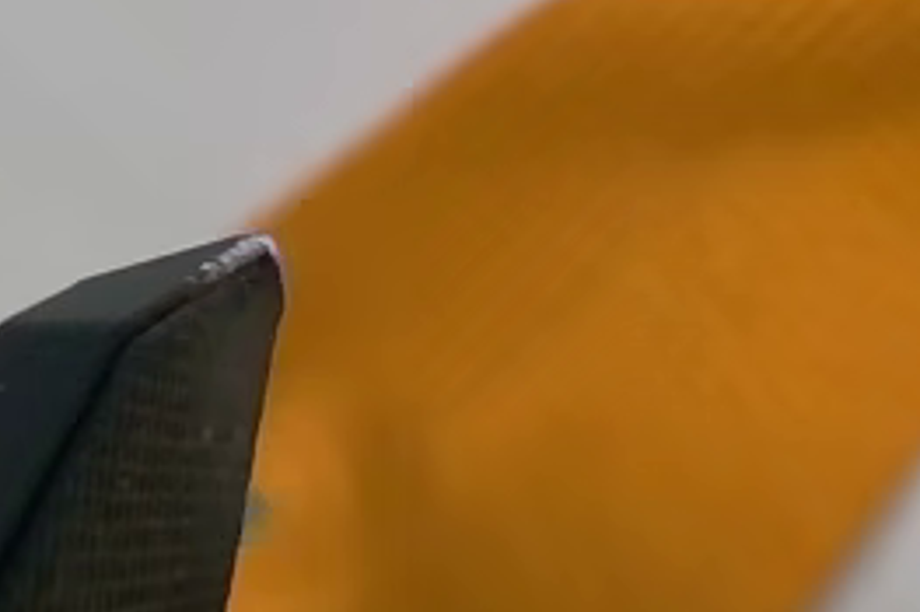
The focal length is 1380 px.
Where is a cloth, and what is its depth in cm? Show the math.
Location: (648, 302)
Edges: (459, 67), (902, 484)
Size in pixels = √((902 − 459)² + (484 − 67)²) = 608 px
Real size ≈ 7.9 cm
Depth = focal length × real size ÷ size in pixels = 1380 × 7.9 ÷ 608 = 17.9 cm
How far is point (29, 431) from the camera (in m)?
0.068
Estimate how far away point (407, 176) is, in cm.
17.9
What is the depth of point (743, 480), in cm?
15.6
